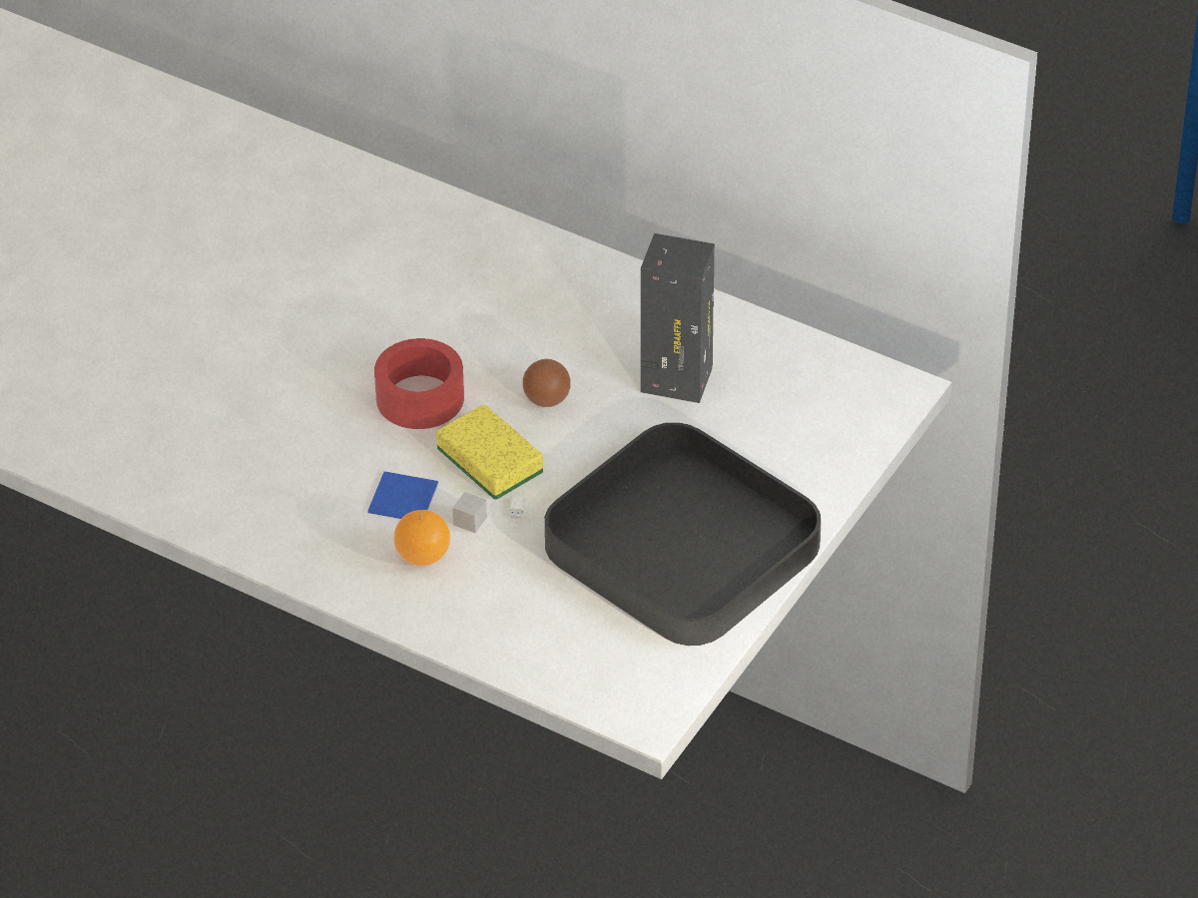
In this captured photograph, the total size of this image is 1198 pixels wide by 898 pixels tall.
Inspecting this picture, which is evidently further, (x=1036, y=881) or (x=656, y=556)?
(x=1036, y=881)

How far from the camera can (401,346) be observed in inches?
185.03

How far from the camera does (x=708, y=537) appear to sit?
4.54m

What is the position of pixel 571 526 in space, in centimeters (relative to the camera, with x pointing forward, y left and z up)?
(455.4, 3.1, -8.8)

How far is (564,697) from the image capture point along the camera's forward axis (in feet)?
14.35

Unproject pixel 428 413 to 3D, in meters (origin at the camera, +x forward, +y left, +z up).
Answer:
(4.654, 0.198, 0.041)

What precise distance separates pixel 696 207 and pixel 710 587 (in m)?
0.65

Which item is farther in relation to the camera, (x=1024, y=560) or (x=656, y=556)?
(x=1024, y=560)

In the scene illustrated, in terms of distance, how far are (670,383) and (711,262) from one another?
0.17 m

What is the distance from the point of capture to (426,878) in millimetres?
5318

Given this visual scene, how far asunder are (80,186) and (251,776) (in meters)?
0.92

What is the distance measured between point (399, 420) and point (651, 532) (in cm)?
34.1

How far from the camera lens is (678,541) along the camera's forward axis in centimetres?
453.6

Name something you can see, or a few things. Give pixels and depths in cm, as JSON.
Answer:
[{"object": "block", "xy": [469, 512], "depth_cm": 453.5}]

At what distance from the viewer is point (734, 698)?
18.167 feet

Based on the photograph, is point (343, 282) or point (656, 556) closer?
point (656, 556)

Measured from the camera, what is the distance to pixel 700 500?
4.58m

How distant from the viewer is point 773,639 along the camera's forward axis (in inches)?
213.46
